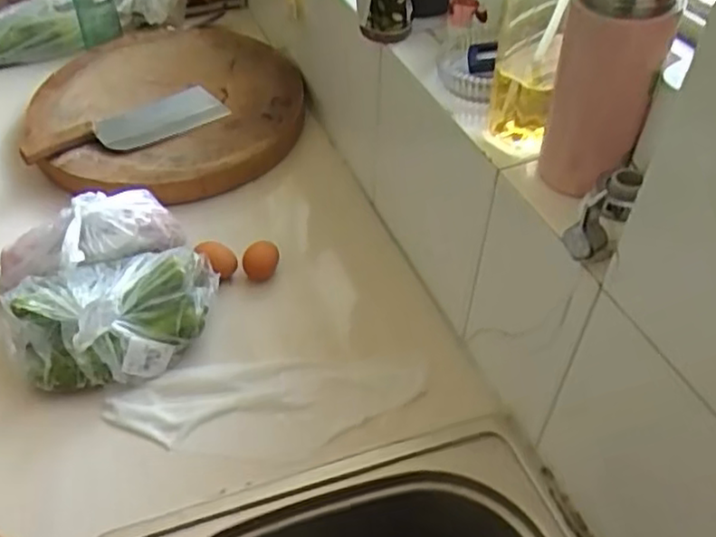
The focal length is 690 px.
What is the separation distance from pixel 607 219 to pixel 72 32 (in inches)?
45.42

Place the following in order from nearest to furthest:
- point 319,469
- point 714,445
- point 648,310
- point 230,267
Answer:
point 648,310, point 714,445, point 319,469, point 230,267

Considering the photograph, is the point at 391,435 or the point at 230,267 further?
the point at 230,267

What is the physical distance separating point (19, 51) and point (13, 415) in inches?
33.53

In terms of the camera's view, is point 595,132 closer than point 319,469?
Yes

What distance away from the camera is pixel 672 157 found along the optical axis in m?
0.450

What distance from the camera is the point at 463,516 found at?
666 mm

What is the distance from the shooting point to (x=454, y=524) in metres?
0.670

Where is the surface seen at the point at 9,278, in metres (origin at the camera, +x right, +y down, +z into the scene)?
(-0.429, 0.013, 0.797)

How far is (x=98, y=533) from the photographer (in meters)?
0.592

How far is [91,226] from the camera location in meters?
0.789

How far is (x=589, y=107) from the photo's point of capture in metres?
0.532

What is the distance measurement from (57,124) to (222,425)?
1.933 feet

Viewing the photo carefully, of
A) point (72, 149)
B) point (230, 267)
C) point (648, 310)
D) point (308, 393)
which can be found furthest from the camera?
point (72, 149)

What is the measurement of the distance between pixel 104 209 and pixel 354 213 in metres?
0.422

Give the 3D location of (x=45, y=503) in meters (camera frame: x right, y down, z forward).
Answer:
(-0.292, 0.221, 0.612)

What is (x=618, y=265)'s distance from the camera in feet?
1.679

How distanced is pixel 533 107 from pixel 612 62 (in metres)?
0.134

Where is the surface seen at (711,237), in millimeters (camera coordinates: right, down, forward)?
(230, -21, 492)

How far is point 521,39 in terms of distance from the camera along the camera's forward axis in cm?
61.4

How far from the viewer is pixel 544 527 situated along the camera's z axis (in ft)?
2.041

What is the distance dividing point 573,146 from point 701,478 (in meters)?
0.293

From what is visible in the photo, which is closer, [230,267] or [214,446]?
[214,446]
